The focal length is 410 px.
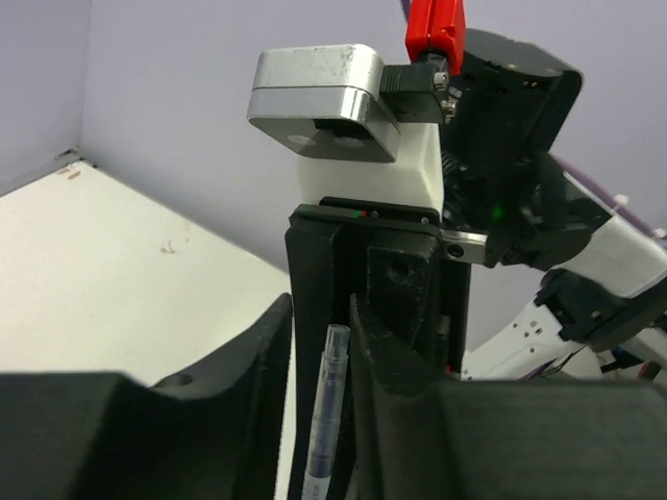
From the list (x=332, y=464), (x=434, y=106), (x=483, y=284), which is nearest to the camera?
(x=434, y=106)

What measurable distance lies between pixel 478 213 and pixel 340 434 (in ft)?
0.470

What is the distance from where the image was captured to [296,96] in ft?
0.386

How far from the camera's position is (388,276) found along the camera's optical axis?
0.455 ft

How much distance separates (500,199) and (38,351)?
0.574m

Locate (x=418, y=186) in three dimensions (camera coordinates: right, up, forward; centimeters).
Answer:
(2.8, 2.4, 14.7)

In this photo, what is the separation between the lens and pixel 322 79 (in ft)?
0.376

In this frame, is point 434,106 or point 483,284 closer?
point 434,106

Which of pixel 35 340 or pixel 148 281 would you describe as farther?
pixel 148 281

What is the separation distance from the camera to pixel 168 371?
570 millimetres

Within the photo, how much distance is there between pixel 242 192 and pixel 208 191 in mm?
74

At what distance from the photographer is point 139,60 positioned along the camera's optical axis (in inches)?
28.14

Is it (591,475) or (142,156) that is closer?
(591,475)

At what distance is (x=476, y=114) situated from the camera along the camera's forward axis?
0.182 meters

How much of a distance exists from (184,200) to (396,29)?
531 mm

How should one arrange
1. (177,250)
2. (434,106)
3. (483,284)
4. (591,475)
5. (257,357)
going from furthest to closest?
(483,284), (177,250), (434,106), (257,357), (591,475)

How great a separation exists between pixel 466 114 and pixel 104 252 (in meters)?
0.656

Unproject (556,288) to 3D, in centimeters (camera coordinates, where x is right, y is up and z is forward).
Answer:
(24.2, -3.9, 45.2)

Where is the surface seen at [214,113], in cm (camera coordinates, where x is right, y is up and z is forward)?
(-22.9, 25.5, 73.6)

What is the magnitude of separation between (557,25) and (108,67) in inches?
29.13

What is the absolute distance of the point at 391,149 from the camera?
0.136 metres

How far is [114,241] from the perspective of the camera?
68.7 centimetres

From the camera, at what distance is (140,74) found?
2.392 ft
